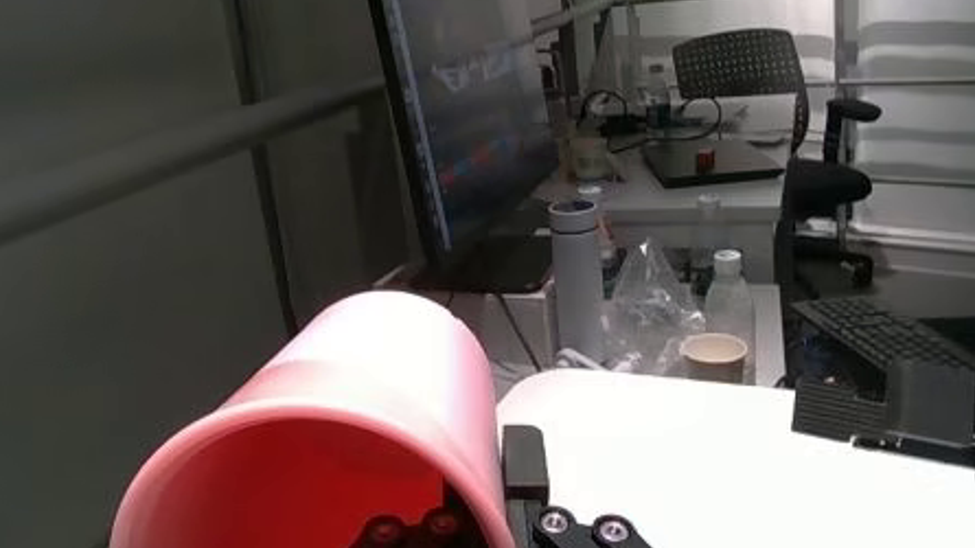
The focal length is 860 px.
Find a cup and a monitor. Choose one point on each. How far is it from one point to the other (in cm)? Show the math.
Cup: pixel (713, 354), depth: about 98.8 cm
Monitor: pixel (450, 18), depth: about 114.7 cm
Difference in the image plane: about 51.9 cm
Depth difference = 114.7 - 98.8 = 15.9 cm
Distance = sqrt(difference in the image plane^2 + depth difference^2) = sqrt(51.9^2 + 15.9^2) = 54.3 cm
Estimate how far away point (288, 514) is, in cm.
18.4
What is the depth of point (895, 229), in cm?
294.5
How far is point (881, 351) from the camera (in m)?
1.138
